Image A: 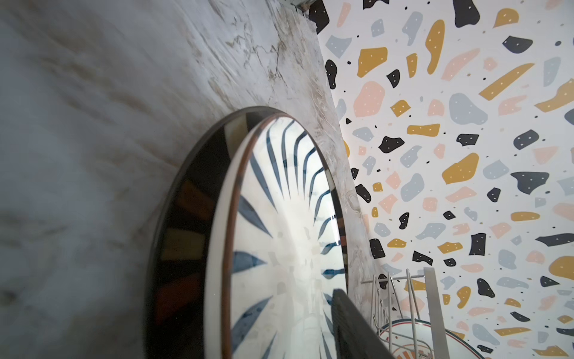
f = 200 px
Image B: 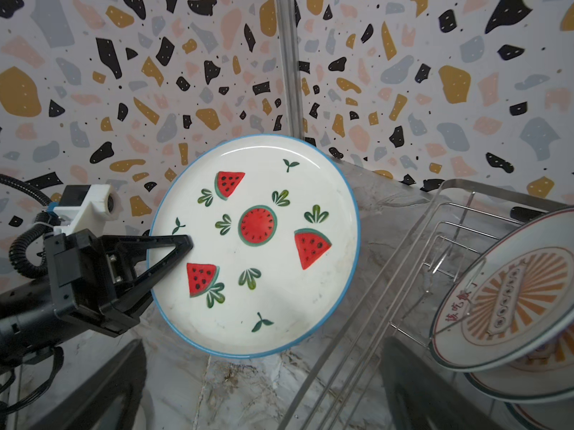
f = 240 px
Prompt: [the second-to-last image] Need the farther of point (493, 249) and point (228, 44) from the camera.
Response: My answer is point (493, 249).

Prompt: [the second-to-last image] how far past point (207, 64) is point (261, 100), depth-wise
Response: Around 0.048 m deeper.

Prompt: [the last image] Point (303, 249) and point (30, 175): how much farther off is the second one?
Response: Roughly 0.160 m farther from the camera.

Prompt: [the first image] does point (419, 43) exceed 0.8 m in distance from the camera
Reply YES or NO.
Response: NO

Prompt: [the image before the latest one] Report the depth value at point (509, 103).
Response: Approximately 0.312 m.

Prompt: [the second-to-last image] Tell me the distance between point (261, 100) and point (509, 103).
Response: About 0.393 m.

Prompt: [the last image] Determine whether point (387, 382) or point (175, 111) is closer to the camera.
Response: Point (387, 382) is nearer the lens.

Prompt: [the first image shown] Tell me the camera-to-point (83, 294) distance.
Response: Looks like 0.077 m.

